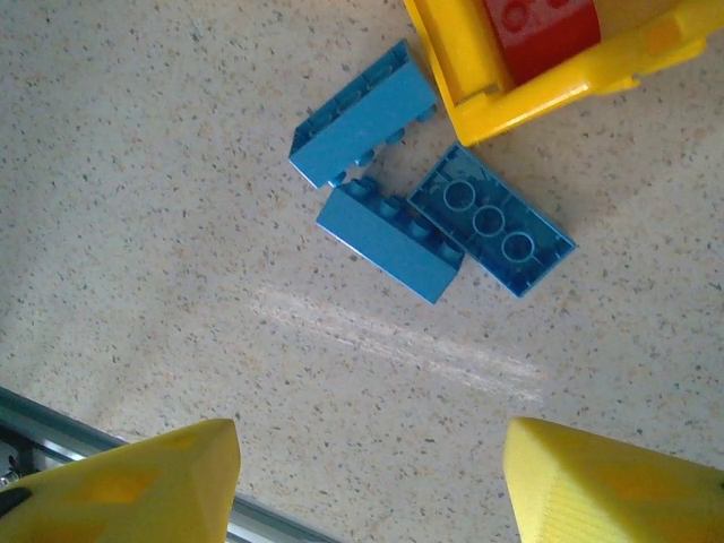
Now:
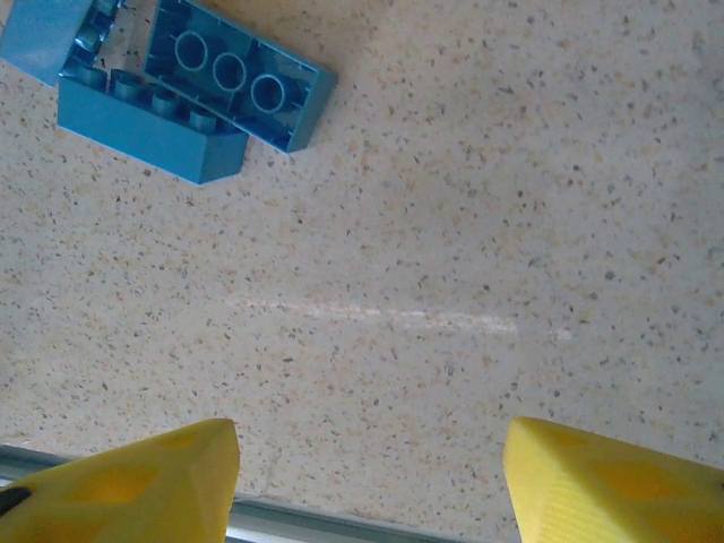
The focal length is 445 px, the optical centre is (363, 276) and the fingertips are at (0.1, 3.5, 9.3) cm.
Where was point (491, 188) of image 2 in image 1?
[672, 356]
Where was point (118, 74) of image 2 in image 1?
[385, 195]
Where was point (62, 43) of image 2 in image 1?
[345, 161]
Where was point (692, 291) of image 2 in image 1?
out of view
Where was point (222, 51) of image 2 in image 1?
[488, 204]
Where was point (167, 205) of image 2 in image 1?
[363, 288]
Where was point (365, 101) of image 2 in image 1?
[584, 259]
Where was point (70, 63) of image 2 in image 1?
[346, 178]
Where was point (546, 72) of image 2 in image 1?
out of view
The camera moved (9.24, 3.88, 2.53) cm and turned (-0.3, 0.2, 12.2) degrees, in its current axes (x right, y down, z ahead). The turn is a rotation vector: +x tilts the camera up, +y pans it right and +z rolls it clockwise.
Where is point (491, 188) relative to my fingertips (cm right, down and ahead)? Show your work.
In image 1: (672, 356)
Lens distortion: small
Corrected for the turn = (672, 356) rotated by (0.3, -0.2, -12.2) degrees = (679, 287)
Parallax in x = 679 − 491 = 188 px
Pixels from centre = 679 − 363 = 316 px
Depth = (focal length × move right − pixels from centre × move ahead) ÷ parallax = (445 × 9.24 − 316 × 2.53) ÷ 188 = (4111.8 − 799.48) ÷ 188 = 3312.32 ÷ 188 = 17.6 cm
Right of the camera = (x − centre x) × depth ÷ focal length = (491 − 363) × 17.6 ÷ 445 = 5.1 cm
Down from the camera = (y − centre y) × depth ÷ focal length = (188 − 276) × 17.6 ÷ 445 = -3.5 cm
From the fingertips = (right, down, depth) − fingertips = (5.1, -3.5, 17.6) − (0.1, 3.5, 9.3) = (5.0, -7.0, 8.3) cm
Between the fingers? no
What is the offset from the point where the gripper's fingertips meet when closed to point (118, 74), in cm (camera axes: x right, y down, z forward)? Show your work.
In image 1: (385, 195)
Lens distortion: small
Corrected for the turn = (385, 195) rotated by (0.3, -0.2, -12.2) degrees = (366, 190)
Parallax in x = 366 − 118 = 248 px
Pixels from centre = 366 − 363 = 3 px
Depth = (focal length × move right − pixels from centre × move ahead) ÷ parallax = (445 × 9.24 − 3 × 2.53) ÷ 248 = (4111.8 − 7.59) ÷ 248 = 4104.21 ÷ 248 = 16.5 cm
Right of the camera ≈ -9.2 cm
Down from the camera ≈ -7.6 cm
From the fingertips = (right, down, depth) − fingertips = (-9.2, -7.6, 16.5) − (0.1, 3.5, 9.3) = (-9.3, -11.1, 7.2) cm
Between the fingers? no
